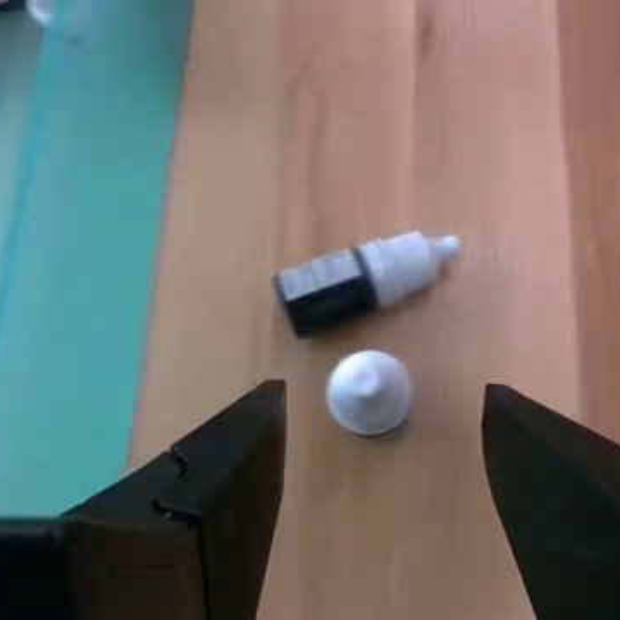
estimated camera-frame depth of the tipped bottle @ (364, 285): 138 millimeters
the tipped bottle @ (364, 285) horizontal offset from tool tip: left by 5 millimeters
